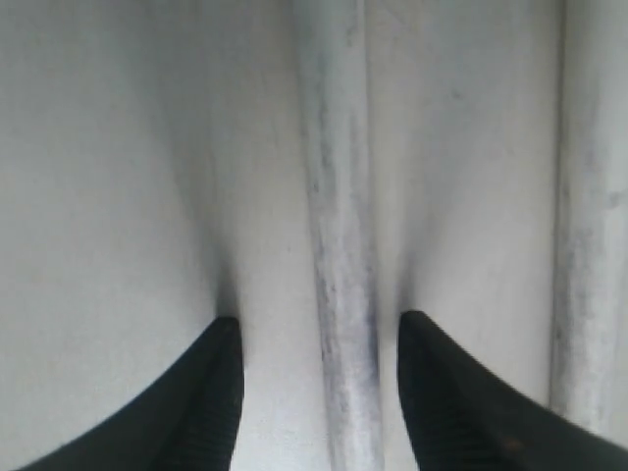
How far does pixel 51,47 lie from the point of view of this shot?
10.0 cm
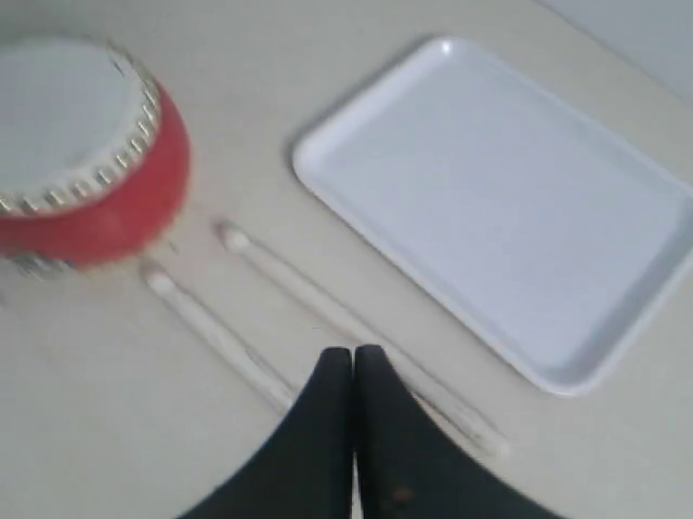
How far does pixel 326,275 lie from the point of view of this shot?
35.4 cm
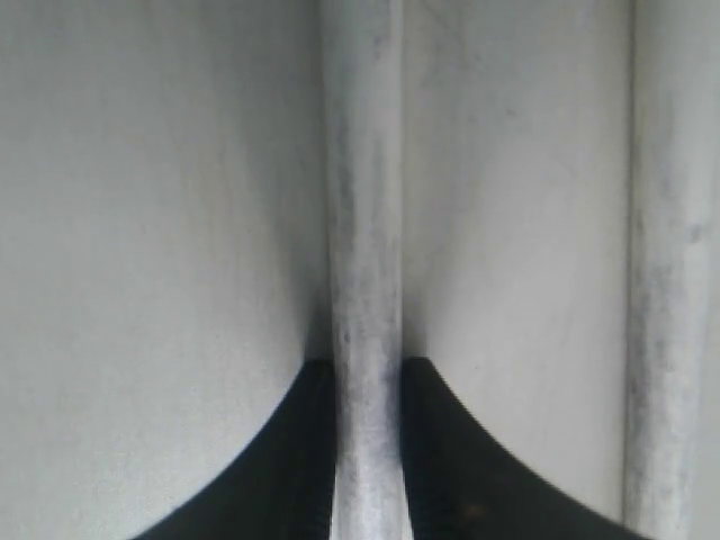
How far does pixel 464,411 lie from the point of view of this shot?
9.3 cm
